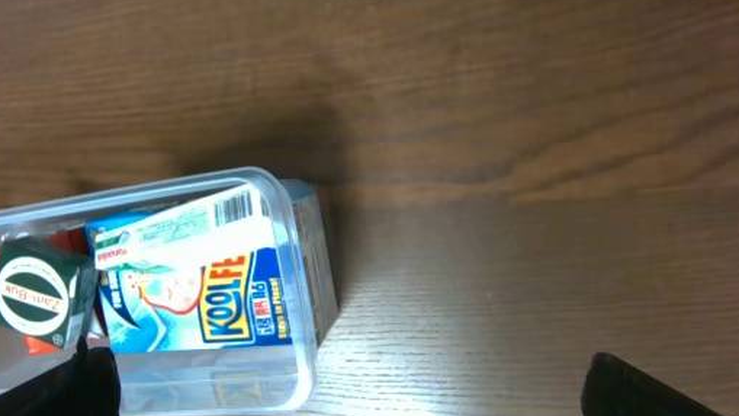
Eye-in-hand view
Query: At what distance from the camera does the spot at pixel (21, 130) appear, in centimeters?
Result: 37.6cm.
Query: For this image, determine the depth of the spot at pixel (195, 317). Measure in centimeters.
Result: 32.5cm.
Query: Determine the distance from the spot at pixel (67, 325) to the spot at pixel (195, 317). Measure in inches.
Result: 3.4in.
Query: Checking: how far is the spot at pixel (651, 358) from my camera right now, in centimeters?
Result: 30.4cm.
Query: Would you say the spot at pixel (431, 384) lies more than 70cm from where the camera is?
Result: No.
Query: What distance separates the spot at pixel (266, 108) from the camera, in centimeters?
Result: 33.3cm.
